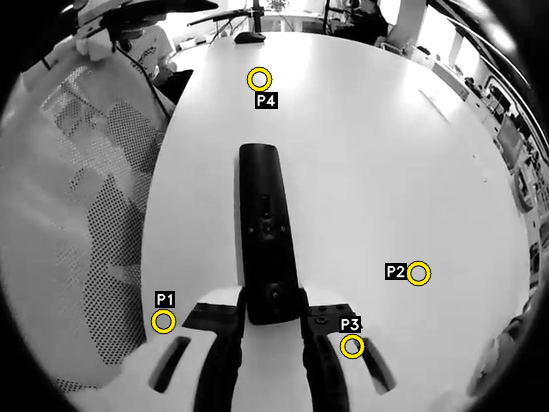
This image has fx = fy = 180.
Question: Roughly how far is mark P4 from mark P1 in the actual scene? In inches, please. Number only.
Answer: 14.0

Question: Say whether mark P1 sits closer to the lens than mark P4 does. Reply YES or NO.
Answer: YES

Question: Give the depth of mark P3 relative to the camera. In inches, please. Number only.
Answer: 1.9

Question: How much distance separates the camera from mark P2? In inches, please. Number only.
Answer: 4.8

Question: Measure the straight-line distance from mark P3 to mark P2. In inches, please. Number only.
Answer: 5.2

